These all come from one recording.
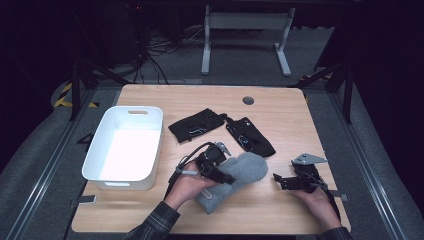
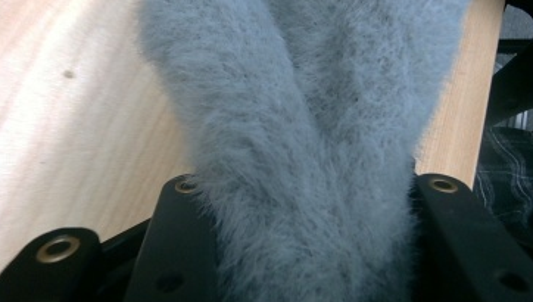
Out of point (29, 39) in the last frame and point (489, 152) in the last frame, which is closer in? point (29, 39) in the last frame
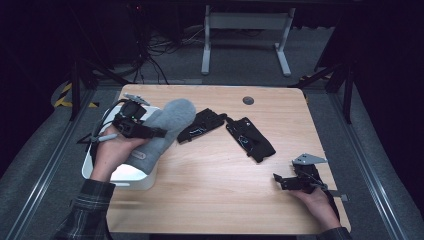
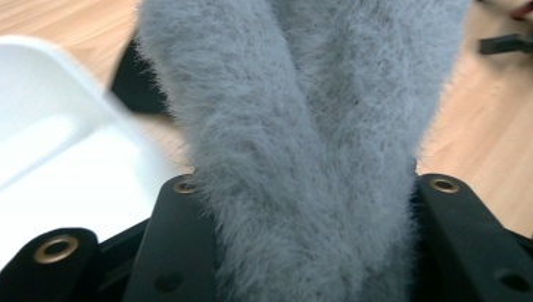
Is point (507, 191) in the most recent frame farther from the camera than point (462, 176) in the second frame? yes
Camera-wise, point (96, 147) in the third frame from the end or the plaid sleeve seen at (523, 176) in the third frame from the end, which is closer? point (96, 147) in the third frame from the end
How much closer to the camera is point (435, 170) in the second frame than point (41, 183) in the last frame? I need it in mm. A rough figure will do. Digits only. 42
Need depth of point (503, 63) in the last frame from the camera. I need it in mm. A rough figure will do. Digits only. 388
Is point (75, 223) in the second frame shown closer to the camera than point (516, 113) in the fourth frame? yes
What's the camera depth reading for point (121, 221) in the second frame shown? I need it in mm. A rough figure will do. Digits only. 141
